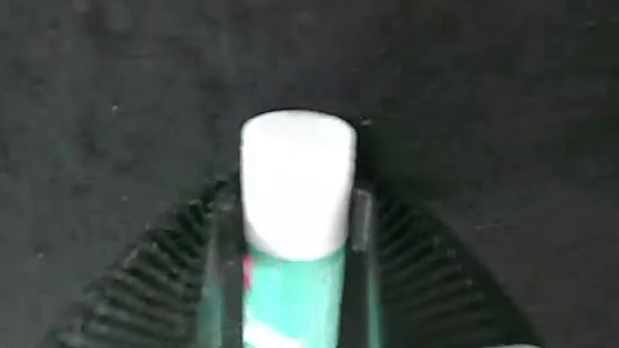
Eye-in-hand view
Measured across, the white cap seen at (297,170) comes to two centimetres.
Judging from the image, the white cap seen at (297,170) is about three centimetres long.
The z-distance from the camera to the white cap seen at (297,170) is eleven centimetres.
